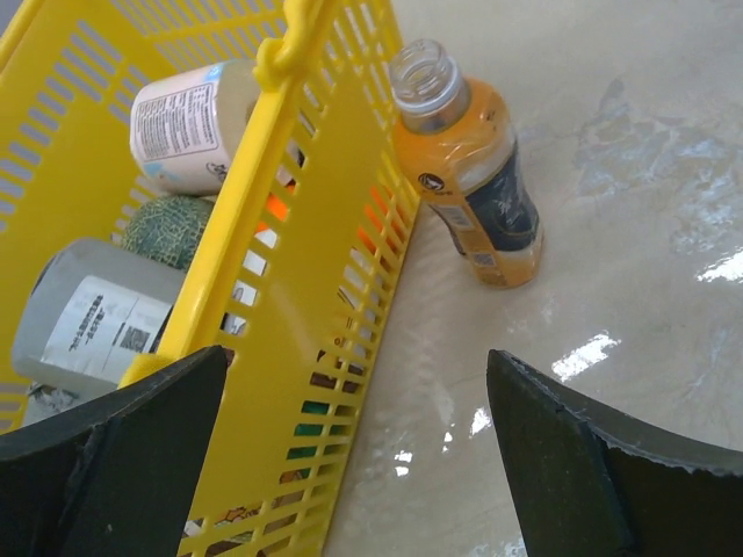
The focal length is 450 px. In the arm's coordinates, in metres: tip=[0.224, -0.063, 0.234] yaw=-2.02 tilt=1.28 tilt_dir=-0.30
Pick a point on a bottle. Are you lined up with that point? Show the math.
Bottle: at (453, 134)
Where the gripper would land if lowered straight down: (495, 422)
Gap right in the image: about 0.030 m, ignoring height (the point only appears left of the landing spot because of the viewpoint)
Gap up in the image: about 0.111 m
Image right, in the arm's axes = (cos(yaw), sin(yaw)) = (cos(-2.02), sin(-2.02)) = (-0.434, -0.901)
Image up, in the arm's axes = (-sin(yaw), cos(yaw)) = (0.901, -0.434)
Move = gap right * image right + gap up * image up = 0.030 * (-0.434, -0.901) + 0.111 * (0.901, -0.434) = (0.087, -0.075) m
Target = tip + move = (0.224, -0.063) + (0.087, -0.075) = (0.311, -0.138) m
Length of the move = sqrt(0.087^2 + (-0.075)^2) = 0.115 m
Lined up (within 0.02 m)? 0.115 >= 0.02, so no
